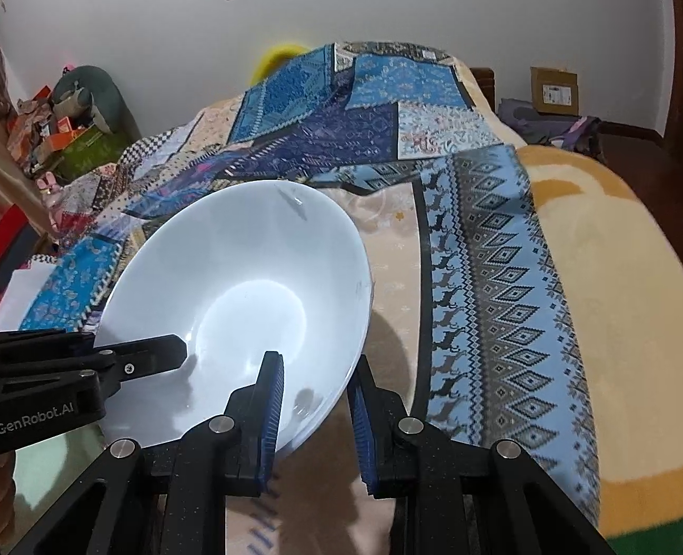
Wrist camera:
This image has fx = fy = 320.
Does the spot at pixel [372, 192] or the spot at pixel [121, 184] sit farther from the camera? Reply in plain English.
The spot at pixel [121, 184], by depth.

Depth reading at the spot at pixel [473, 162]? Give it in cm. Reply in plain English.
It's about 22.3 cm away.

What's the depth of the spot at pixel [581, 229] in this frame? Give it in cm. Reply in plain English.
The spot at pixel [581, 229] sits about 16.2 cm away.

Need to know the nearer one: the spot at pixel [142, 36] or the spot at pixel [254, 368]. Reply in plain English.
The spot at pixel [254, 368], by the look of it.

